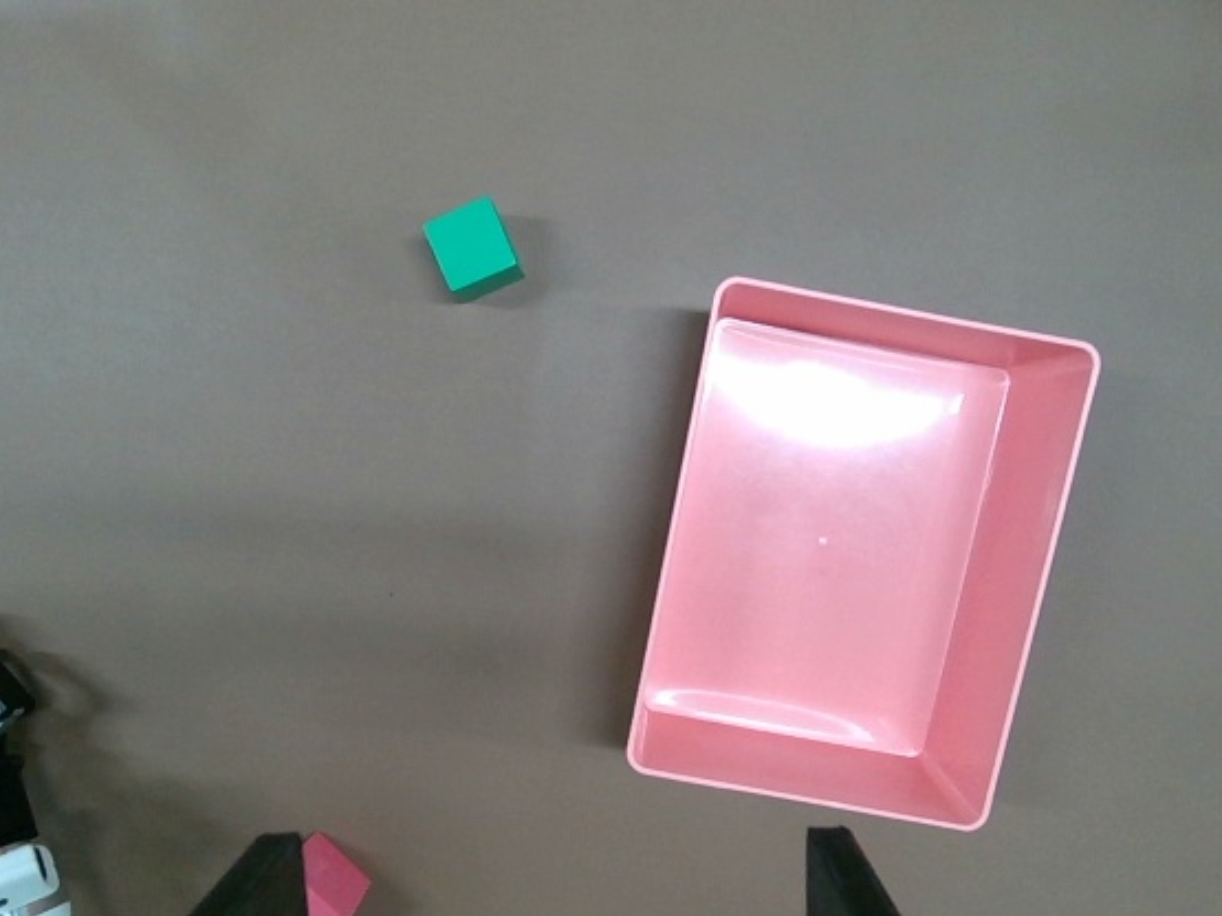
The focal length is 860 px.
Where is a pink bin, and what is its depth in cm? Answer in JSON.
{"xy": [884, 452], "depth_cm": 62.3}
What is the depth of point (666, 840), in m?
0.672
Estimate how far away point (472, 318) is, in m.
0.621
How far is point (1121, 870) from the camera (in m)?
0.664
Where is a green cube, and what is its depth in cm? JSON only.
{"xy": [472, 247], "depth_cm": 56.4}
